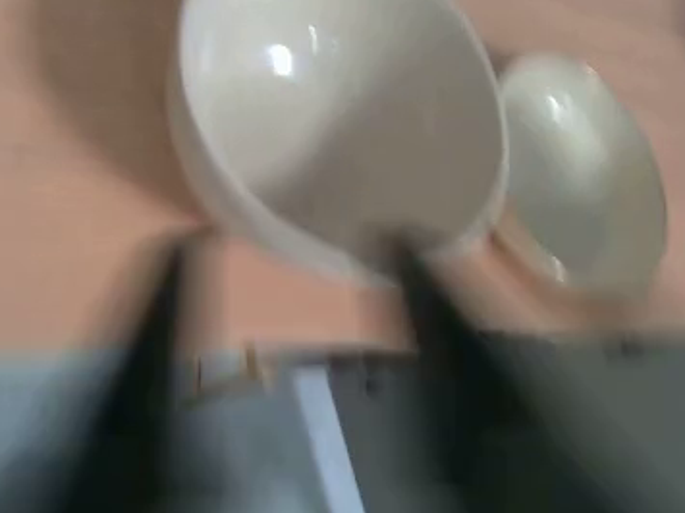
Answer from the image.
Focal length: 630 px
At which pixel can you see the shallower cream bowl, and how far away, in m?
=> (579, 168), 0.409 m
